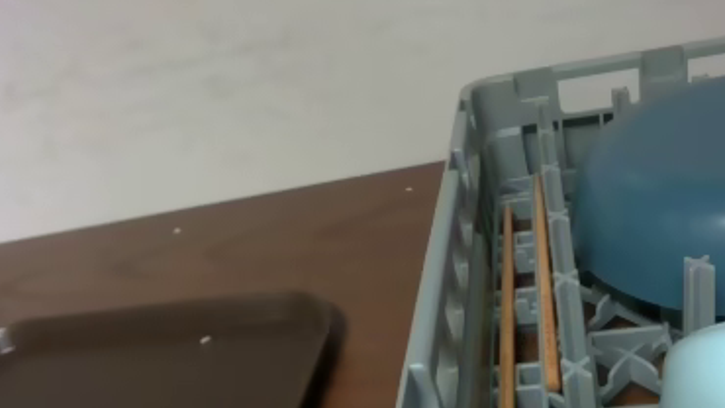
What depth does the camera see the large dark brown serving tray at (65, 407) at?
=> 42.2 centimeters
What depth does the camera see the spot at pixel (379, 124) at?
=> 60.8 centimeters
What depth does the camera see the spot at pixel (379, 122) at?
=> 60.7 centimeters
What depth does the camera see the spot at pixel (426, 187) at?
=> 58.0 centimeters
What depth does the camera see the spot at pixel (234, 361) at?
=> 41.8 centimeters
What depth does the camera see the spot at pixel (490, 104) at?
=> 48.6 centimeters
